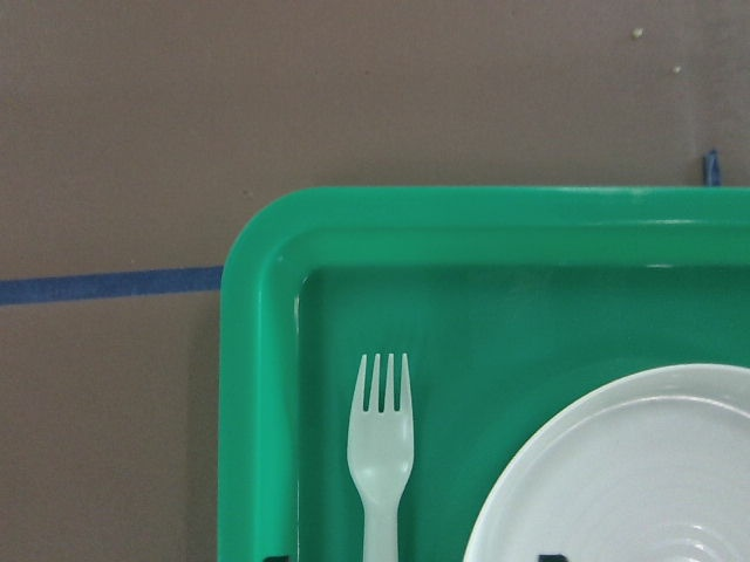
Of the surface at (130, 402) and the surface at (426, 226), the surface at (426, 226) is higher.
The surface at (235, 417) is 3.5 centimetres above the tabletop.
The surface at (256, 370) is 3.5 centimetres above the tabletop.
